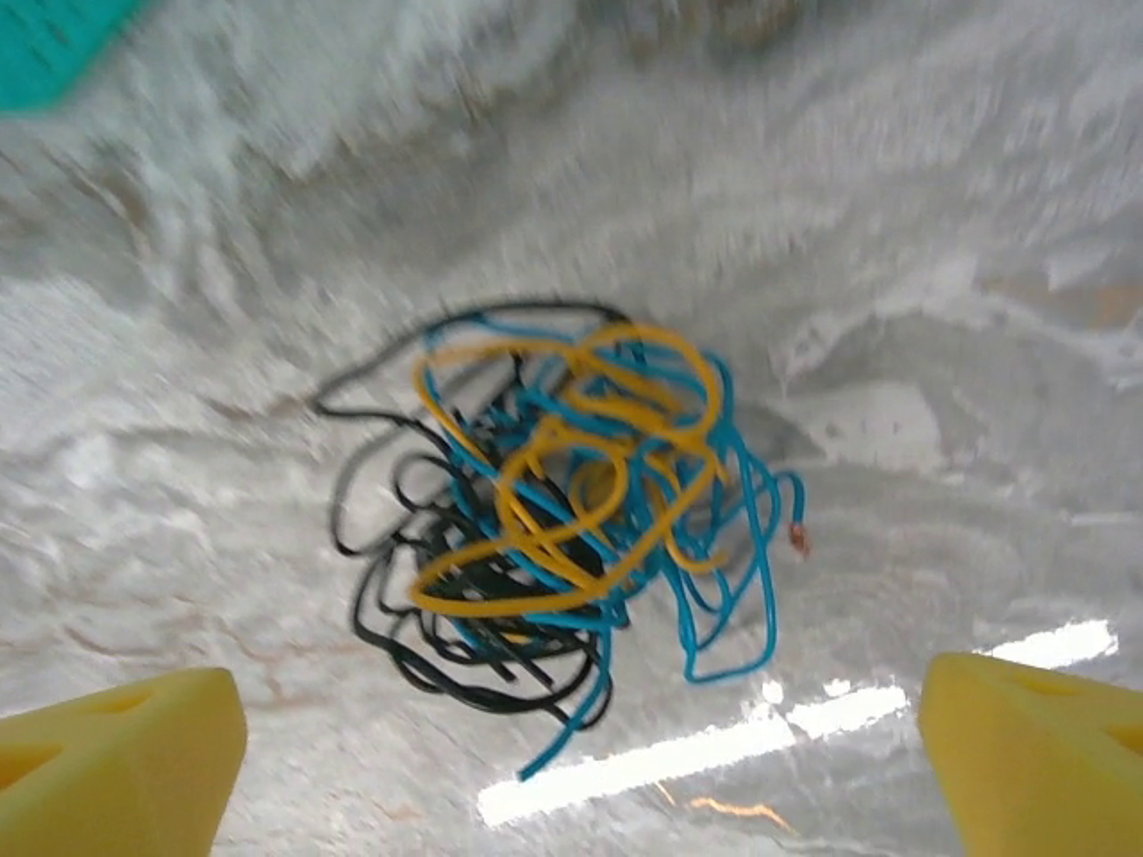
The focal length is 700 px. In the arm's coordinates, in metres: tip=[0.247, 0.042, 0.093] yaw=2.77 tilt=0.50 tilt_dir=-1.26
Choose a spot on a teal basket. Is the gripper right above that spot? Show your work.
Teal basket: at (54, 40)
Spot straight below the gripper: (679, 567)
Error right in the image: about -0.163 m
Error up in the image: about 0.138 m
Image right, in the arm's axes = (cos(yaw), sin(yaw)) = (cos(2.77), sin(2.77)) = (-0.932, 0.363)
Image up, in the arm's axes = (-sin(yaw), cos(yaw)) = (-0.363, -0.932)
Move = error right * image right + error up * image up = -0.163 * (-0.932, 0.363) + 0.138 * (-0.363, -0.932) = (0.102, -0.188) m
Goal = tip + move = (0.247, 0.042) + (0.102, -0.188) = (0.349, -0.146) m
Length of the move = sqrt(0.102^2 + (-0.188)^2) = 0.214 m
Lined up (within 0.02 m)? 0.214 >= 0.02, so no
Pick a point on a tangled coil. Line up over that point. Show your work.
Tangled coil: at (600, 472)
Spot straight below the gripper: (679, 567)
Error right in the image: about -0.019 m
Error up in the image: about 0.022 m
Image right, in the arm's axes = (cos(yaw), sin(yaw)) = (cos(2.77), sin(2.77)) = (-0.932, 0.363)
Image up, in the arm's axes = (-sin(yaw), cos(yaw)) = (-0.363, -0.932)
Move = error right * image right + error up * image up = -0.019 * (-0.932, 0.363) + 0.022 * (-0.363, -0.932) = (0.010, -0.027) m
Goal = tip + move = (0.247, 0.042) + (0.010, -0.027) = (0.257, 0.015) m
Length of the move = sqrt(0.010^2 + (-0.027)^2) = 0.029 m
Lined up already (within 0.02 m)? 0.029 >= 0.02, so no
